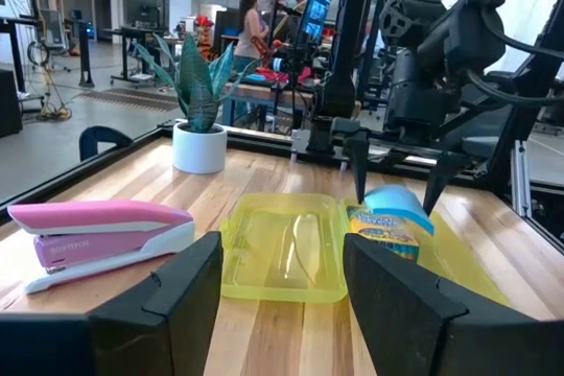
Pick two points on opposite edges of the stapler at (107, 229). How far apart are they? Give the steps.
Real size ≈ 14.6 cm
Edge pixels: (34, 246), (186, 212)
Apparent size = √((186 − 34)² + (246 − 212)²) = 156 px
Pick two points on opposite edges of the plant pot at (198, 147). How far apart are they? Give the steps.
Real size ≈ 9.5 cm
Edge pixels: (173, 146), (226, 150)
Apparent size = √((226 − 173)² + (150 − 146)²) = 53 px
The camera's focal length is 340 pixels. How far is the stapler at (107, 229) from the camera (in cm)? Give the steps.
Depth = focal length × real size / apparent size = 340 × 14.6 / 156 = 31.8 cm
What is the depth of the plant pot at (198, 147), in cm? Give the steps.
Depth = focal length × real size / apparent size = 340 × 9.5 / 53 = 60.9 cm
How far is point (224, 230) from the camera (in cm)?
43.6
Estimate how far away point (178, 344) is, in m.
0.062
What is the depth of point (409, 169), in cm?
71.1
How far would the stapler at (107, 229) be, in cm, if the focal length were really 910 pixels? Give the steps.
Depth = focal length × real size / apparent size = 910 × 14.6 / 156 = 85.2 cm
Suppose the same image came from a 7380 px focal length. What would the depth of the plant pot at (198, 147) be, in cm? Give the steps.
Depth = focal length × real size / apparent size = 7380 × 9.5 / 53 = 1322.8 cm
